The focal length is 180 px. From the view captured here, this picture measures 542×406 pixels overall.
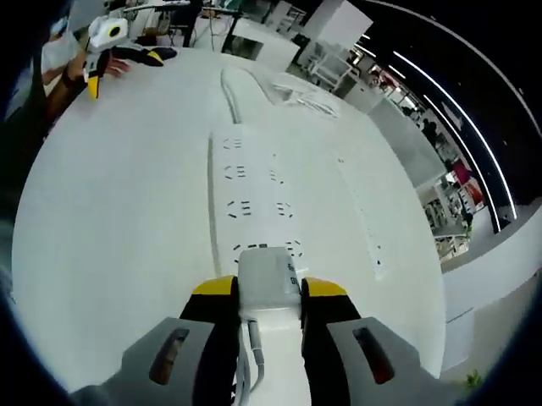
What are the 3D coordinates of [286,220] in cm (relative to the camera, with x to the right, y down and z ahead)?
(1.7, 1.9, 19.1)

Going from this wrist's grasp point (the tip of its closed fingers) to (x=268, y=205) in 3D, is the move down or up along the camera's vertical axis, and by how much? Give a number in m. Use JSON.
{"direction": "up", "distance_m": 0.053}

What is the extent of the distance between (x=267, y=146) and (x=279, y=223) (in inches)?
4.33

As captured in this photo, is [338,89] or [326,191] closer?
[326,191]

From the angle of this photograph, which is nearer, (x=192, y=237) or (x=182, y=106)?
(x=192, y=237)

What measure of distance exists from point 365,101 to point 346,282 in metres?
2.83

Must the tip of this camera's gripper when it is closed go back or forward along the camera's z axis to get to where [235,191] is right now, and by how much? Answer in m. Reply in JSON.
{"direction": "forward", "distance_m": 0.054}

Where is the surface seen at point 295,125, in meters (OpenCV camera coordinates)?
(0.054, -0.166, 0.358)

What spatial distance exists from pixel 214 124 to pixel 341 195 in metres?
0.25

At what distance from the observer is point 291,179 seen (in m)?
0.27

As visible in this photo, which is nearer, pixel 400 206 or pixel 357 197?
pixel 357 197

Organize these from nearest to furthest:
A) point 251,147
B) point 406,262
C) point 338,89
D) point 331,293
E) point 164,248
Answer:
point 331,293, point 164,248, point 251,147, point 406,262, point 338,89

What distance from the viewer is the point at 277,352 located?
140 mm

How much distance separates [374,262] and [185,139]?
365 mm

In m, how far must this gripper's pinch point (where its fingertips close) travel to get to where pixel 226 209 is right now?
0.09

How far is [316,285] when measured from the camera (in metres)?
0.09

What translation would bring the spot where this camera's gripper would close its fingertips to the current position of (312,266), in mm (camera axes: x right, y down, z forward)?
(40, 25, 82)

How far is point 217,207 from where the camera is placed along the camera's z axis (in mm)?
177

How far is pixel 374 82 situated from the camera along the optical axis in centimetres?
339.3

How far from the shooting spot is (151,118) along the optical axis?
204 mm

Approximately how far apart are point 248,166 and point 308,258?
0.13m

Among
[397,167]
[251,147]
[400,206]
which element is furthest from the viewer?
[397,167]

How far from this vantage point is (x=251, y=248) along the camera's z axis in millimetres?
157

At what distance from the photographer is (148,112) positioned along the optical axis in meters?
0.21

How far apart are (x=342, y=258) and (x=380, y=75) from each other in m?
5.46

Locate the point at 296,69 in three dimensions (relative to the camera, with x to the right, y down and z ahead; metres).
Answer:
(0.554, -2.843, 3.026)

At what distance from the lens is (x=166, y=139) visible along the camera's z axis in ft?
0.66
